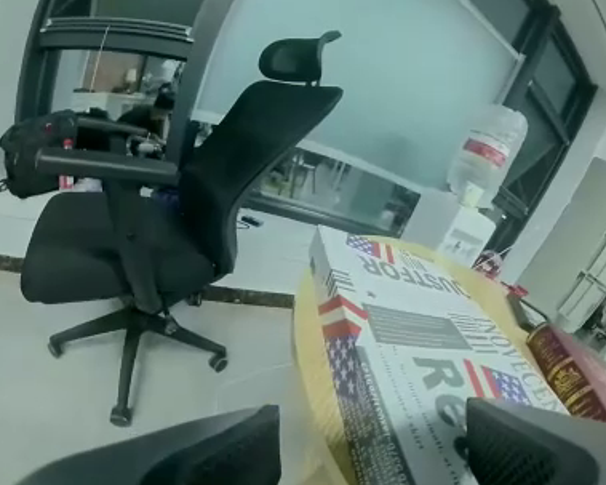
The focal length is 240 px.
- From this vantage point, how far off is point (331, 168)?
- 141.2 cm
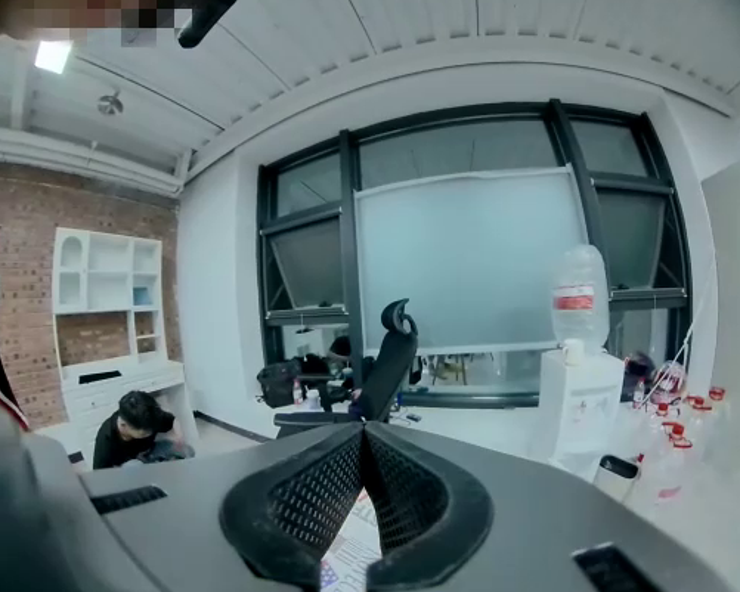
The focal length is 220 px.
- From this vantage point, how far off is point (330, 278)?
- 185.5 cm
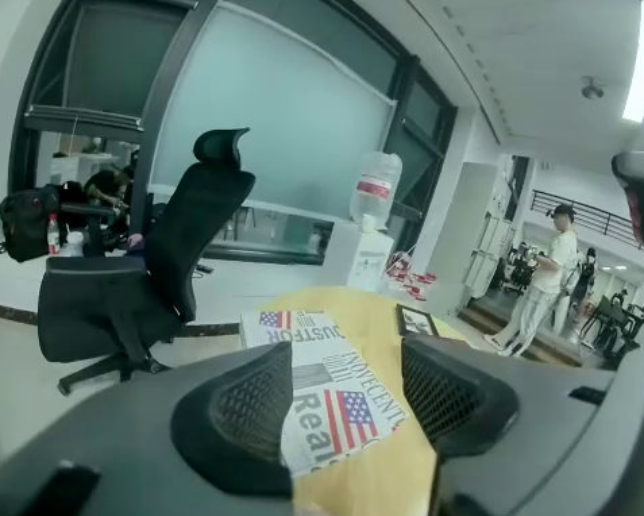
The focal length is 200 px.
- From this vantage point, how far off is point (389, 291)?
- 167.0 cm
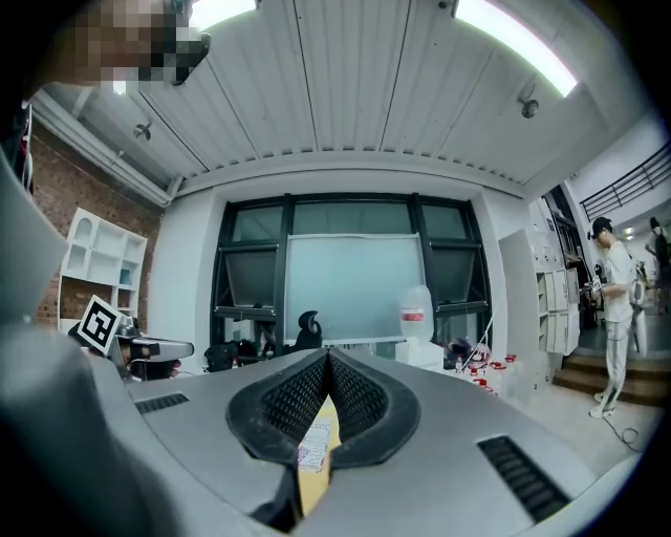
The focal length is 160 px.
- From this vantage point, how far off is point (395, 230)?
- 190.8 cm
